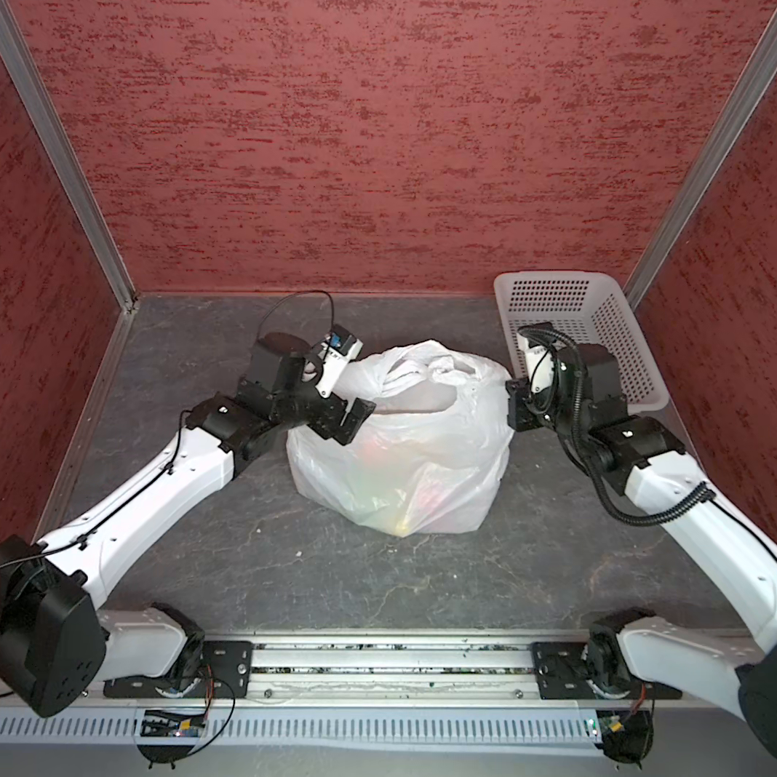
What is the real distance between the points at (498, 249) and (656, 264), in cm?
35.7
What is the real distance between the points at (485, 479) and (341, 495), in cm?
22.4
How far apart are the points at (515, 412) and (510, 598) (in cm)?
32.0
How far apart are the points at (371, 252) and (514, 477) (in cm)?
56.0
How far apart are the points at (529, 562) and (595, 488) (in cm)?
37.0
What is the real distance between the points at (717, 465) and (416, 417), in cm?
59.5
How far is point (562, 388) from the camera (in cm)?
64.9
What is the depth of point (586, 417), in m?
0.612
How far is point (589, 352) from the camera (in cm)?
62.5
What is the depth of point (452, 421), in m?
0.872
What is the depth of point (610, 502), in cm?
53.6
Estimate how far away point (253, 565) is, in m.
0.848
